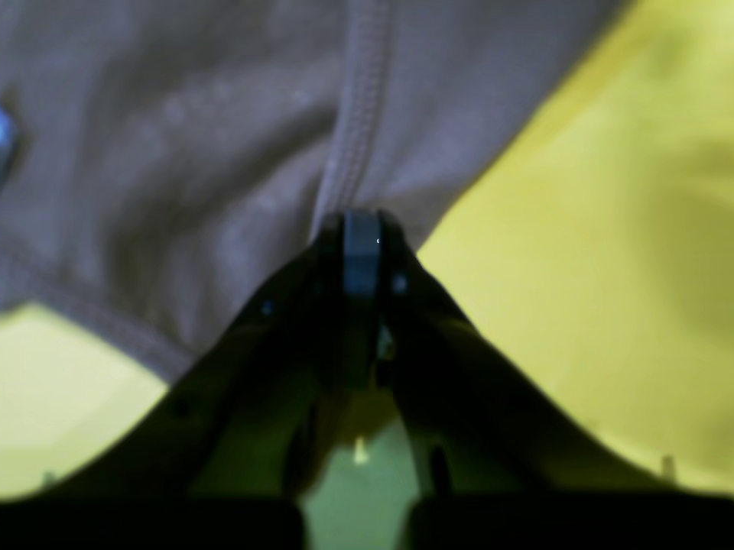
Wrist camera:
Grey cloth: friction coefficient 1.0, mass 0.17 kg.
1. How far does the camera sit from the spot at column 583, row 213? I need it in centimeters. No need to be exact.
13 cm
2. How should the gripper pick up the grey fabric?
Pinch a fold gently and lift slowly.
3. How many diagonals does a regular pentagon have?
A regular pentagon has five diagonals.
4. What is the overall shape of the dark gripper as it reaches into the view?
It is roughly triangular, narrowing from a wide base towards its tip.
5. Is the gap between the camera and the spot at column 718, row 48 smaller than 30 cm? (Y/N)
Y
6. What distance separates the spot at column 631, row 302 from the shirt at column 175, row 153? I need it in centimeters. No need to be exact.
15 cm
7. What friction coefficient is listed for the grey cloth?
The listed friction coefficient of the grey cloth is 1.0.
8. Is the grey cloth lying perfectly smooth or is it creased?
The grey cloth is creased, with soft folds in it.
